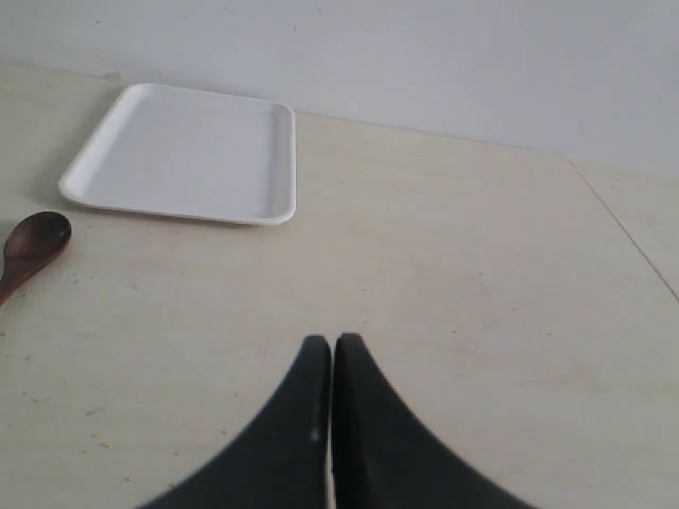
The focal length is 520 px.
### If you covered the left half of this photo with your hand, would most of the white tray near column 180, row 153 still be visible?
No.

### If the robot turned its wrist camera as little as possible so that the white tray near column 180, row 153 just slipped out of view, would it turn right or left?
Right.

